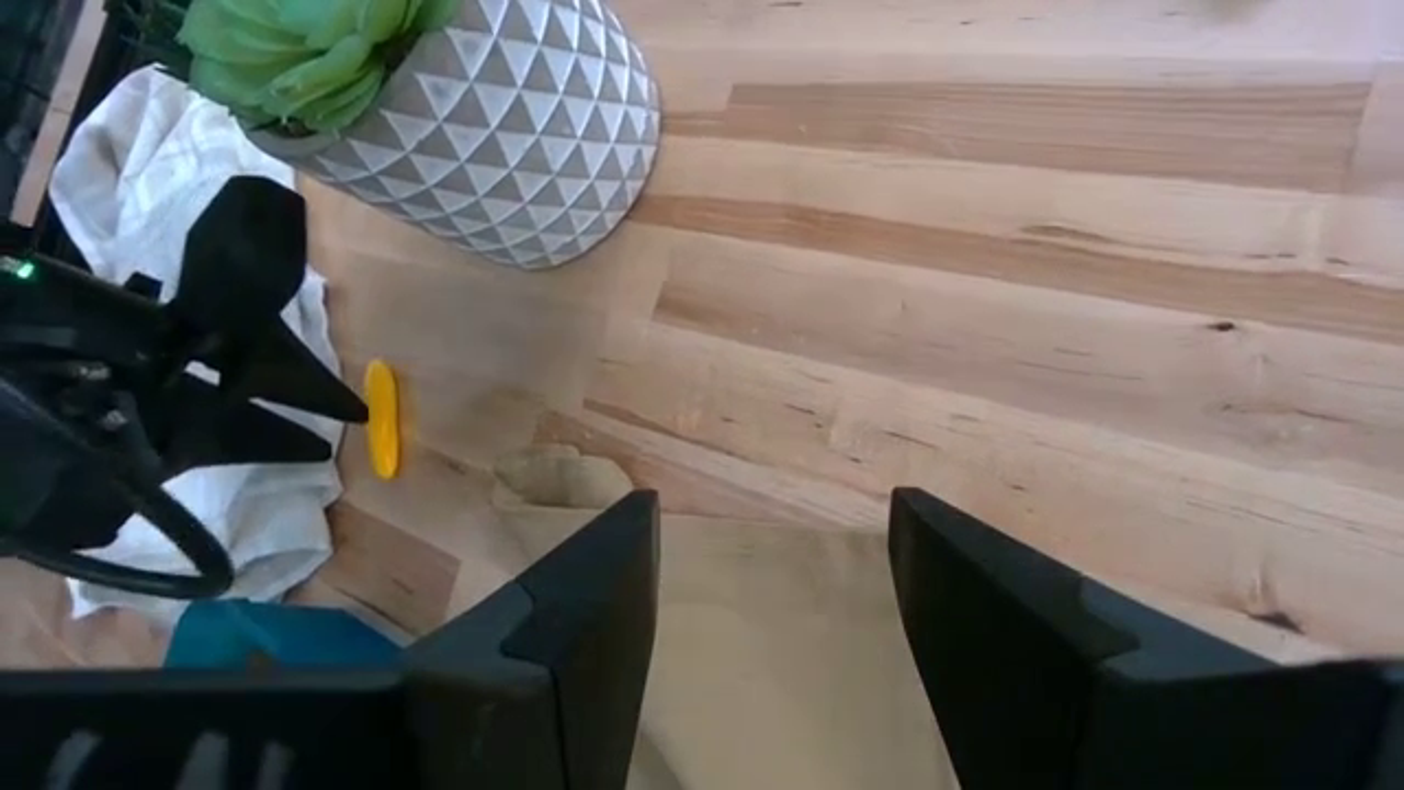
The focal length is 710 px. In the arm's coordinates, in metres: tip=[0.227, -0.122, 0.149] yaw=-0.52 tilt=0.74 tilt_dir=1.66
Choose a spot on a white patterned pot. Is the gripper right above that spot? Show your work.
White patterned pot: pixel (499, 150)
Spot straight below the gripper: (962, 543)
Gap right in the picture: about -0.139 m
Gap up in the picture: about 0.142 m
Picture right, in the arm's axes = (cos(yaw), sin(yaw)) = (cos(-0.52), sin(-0.52)) = (0.868, -0.497)
Picture up, in the arm's axes = (-sin(yaw), cos(yaw)) = (0.497, 0.868)
Move = gap right * picture right + gap up * picture up = -0.139 * (0.868, -0.497) + 0.142 * (0.497, 0.868) = (-0.050, 0.192) m
Target = tip + move = (0.227, -0.122) + (-0.050, 0.192) = (0.177, 0.070) m
Distance to move = sqrt((-0.050)^2 + 0.192^2) = 0.198 m
Lined up (within 0.02 m)? 0.198 >= 0.02, so no
